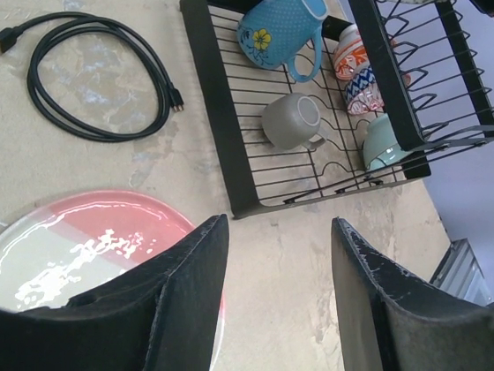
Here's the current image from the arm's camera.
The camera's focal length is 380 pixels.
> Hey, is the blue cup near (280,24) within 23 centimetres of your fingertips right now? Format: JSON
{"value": false}
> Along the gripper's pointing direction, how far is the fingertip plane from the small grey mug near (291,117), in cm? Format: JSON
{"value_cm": 26.8}
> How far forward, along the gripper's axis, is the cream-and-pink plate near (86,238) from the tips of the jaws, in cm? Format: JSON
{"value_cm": 8.7}
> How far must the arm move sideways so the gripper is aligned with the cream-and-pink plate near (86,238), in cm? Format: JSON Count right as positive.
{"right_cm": -17.5}
